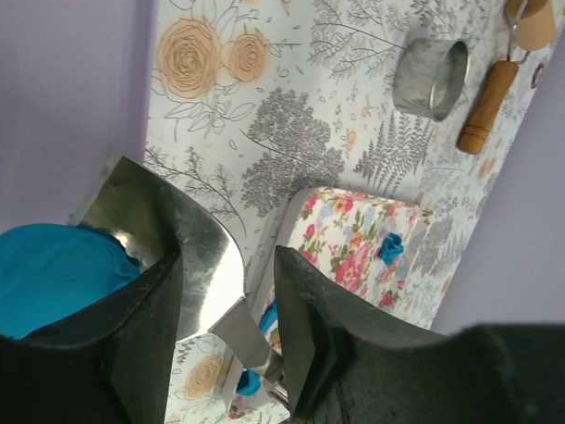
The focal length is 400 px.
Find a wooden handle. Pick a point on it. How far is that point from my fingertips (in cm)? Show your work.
Where the fingertips would meet: pixel (228, 256), depth ≈ 14.9 cm
Wooden handle: pixel (502, 72), depth ≈ 48.0 cm
Ahead = object depth - fingertip depth = 48.0 - 14.9 = 33.1 cm
Right of the fingertips ≈ 33.0 cm
Down from the fingertips ≈ -18.2 cm
Straight-line distance = sqrt(ahead^2 + right^2 + down^2) = sqrt(33.1^2 + 33.0^2 + (-18.2)^2) = 50.2 cm
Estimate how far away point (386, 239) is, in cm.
45.0
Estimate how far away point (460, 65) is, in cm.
35.6
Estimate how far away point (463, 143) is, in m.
0.50
